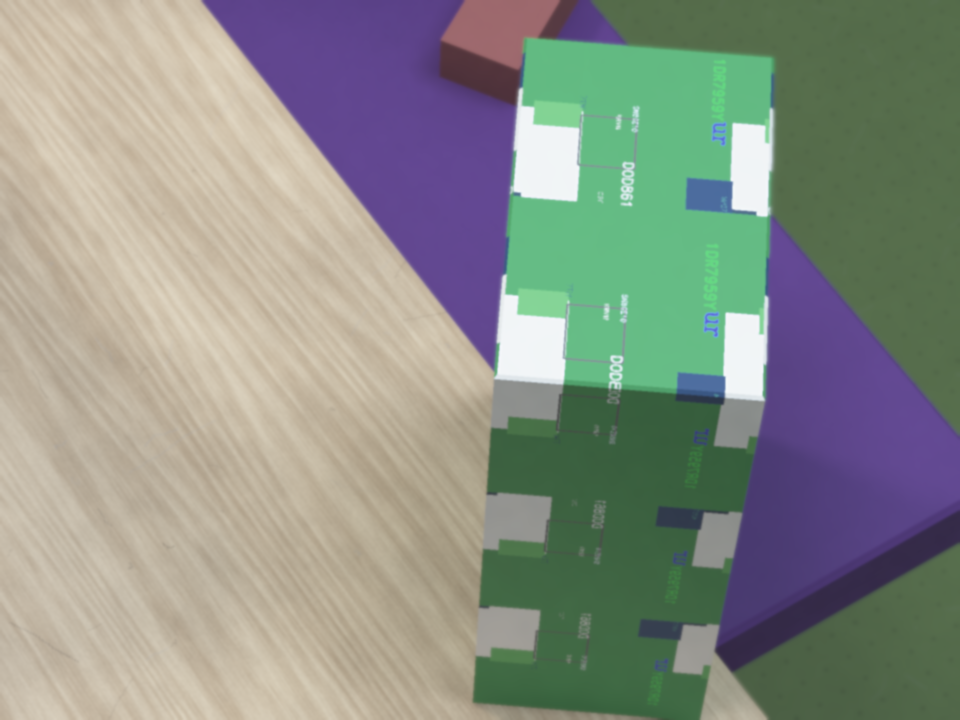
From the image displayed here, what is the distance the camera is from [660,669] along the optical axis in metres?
0.79

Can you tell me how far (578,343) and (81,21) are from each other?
313 millimetres

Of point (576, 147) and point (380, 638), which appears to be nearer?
point (576, 147)

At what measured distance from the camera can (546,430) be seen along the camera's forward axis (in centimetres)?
69.9

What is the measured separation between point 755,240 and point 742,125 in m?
0.03

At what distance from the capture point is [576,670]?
79.5 cm

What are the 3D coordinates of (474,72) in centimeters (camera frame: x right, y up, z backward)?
(-0.2, 8.9, -93.0)

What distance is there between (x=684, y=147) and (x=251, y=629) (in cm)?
19.8

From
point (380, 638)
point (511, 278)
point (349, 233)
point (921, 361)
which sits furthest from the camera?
point (921, 361)

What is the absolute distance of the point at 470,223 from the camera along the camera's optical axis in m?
0.91

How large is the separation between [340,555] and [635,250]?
175mm

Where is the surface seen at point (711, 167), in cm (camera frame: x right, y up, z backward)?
(5.5, 4.6, -71.8)

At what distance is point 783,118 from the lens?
1.97 metres

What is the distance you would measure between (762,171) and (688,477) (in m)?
0.07

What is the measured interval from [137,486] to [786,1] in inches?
49.05

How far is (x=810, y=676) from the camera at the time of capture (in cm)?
174.2

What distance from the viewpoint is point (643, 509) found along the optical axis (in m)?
0.72

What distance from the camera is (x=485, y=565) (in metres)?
0.75

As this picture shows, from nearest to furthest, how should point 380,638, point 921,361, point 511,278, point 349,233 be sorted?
point 511,278 < point 380,638 < point 349,233 < point 921,361

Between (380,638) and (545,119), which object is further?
(380,638)

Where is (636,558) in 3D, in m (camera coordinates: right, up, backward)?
(0.039, -0.049, -0.745)

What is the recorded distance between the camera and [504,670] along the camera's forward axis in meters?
0.80

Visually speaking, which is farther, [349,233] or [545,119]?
[349,233]
